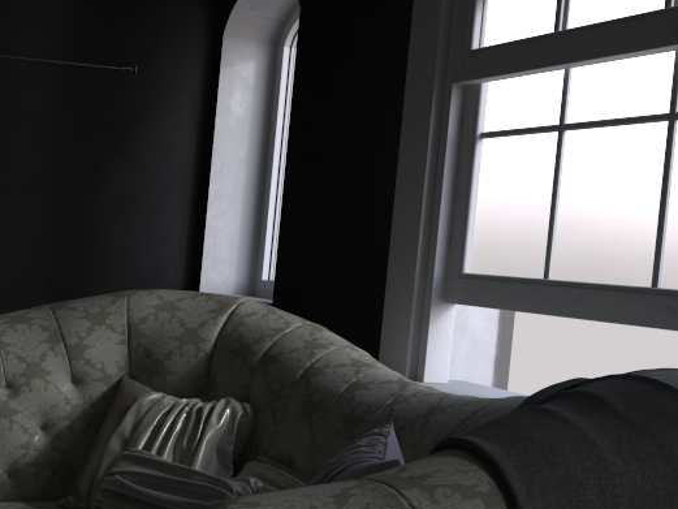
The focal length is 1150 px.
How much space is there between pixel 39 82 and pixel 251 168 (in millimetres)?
1162

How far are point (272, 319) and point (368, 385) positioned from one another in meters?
0.59

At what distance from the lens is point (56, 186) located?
5.52 meters

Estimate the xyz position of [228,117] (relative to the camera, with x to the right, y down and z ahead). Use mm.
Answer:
(-563, -695, 5866)

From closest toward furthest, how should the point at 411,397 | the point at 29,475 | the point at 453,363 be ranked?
the point at 411,397, the point at 29,475, the point at 453,363

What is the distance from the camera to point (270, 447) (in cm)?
339

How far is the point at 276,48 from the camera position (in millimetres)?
5980

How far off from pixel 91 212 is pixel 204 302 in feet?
6.45

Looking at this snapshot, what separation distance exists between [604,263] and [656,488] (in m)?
1.75

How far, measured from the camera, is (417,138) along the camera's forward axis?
3.96 metres

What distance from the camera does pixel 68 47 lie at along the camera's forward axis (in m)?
5.53

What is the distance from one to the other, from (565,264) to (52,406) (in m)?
1.65

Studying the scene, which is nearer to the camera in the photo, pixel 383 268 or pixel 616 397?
pixel 616 397

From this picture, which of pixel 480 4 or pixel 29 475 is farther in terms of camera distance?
pixel 480 4

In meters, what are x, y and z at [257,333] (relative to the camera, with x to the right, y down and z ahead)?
(-0.26, 0.25, 3.68)

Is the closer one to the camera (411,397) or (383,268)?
(411,397)

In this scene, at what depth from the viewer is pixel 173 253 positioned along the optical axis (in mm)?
5838

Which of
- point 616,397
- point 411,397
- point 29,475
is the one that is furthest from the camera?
point 29,475

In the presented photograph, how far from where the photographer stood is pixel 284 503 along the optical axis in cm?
147

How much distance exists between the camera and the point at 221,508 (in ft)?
4.75

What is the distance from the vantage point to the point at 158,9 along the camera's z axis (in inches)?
227

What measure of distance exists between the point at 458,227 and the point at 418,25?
0.72 metres

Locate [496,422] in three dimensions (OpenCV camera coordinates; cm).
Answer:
(23, 24, 169)
